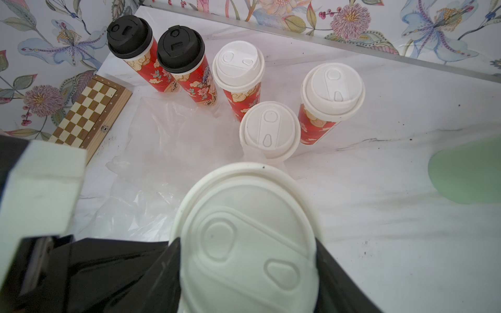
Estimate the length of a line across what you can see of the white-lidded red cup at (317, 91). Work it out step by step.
Physical span ≈ 8.3 cm
Opposite edges: (306, 75), (339, 121)
Apparent span = sqrt((339 - 306)^2 + (121 - 75)^2) = 57 px
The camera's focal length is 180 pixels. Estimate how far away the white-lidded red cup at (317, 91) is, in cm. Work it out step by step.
Distance = focal length * physical span / apparent span = 180 * 8.3 / 57 = 26.2 cm
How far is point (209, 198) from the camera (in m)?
0.094
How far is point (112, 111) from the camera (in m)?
0.481
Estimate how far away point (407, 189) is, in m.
0.364
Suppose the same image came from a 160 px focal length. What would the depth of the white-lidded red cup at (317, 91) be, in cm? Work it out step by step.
Distance = focal length * physical span / apparent span = 160 * 8.3 / 57 = 23.3 cm
